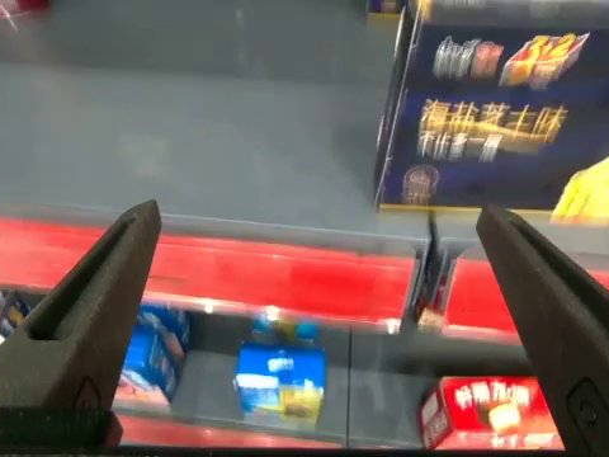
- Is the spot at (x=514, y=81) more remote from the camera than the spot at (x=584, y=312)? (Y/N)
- Y
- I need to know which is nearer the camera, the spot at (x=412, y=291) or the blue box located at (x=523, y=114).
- the blue box located at (x=523, y=114)
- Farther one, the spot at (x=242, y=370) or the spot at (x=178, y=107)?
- the spot at (x=242, y=370)
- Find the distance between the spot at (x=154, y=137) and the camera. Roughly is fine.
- ~0.26 m
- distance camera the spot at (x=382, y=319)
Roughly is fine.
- ~0.22 m
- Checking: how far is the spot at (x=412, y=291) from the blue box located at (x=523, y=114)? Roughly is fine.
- ~0.10 m
